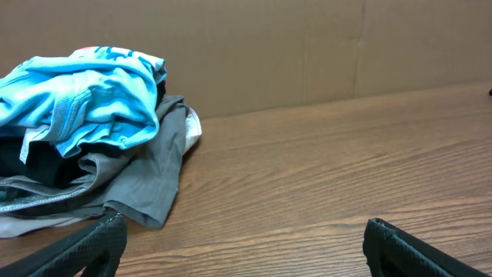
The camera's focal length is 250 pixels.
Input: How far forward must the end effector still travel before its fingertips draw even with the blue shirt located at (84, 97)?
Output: 19cm.
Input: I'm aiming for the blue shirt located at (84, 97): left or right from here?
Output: Left.
